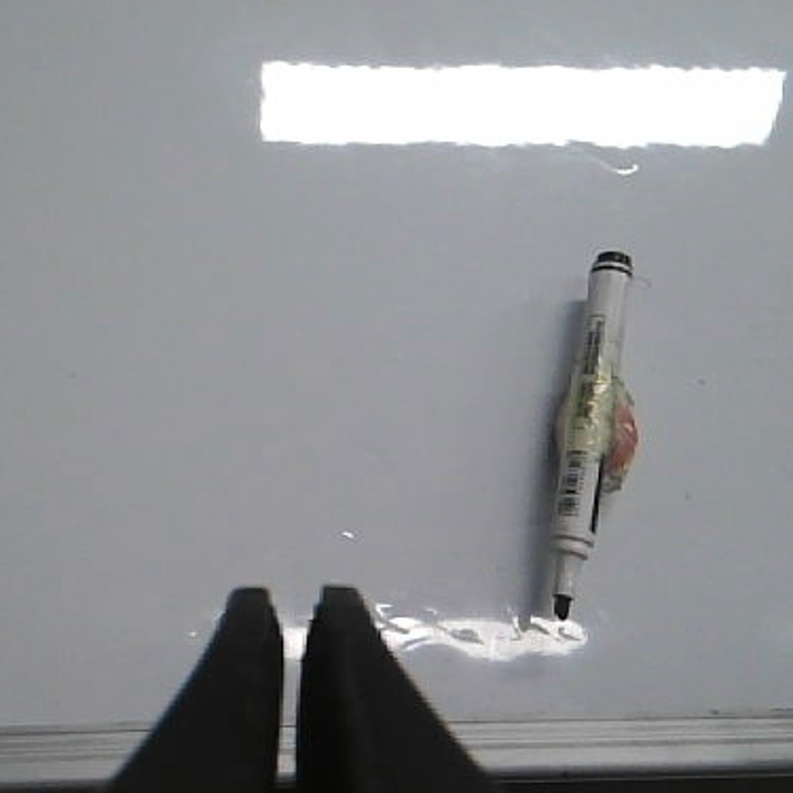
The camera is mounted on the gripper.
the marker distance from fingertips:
27cm.
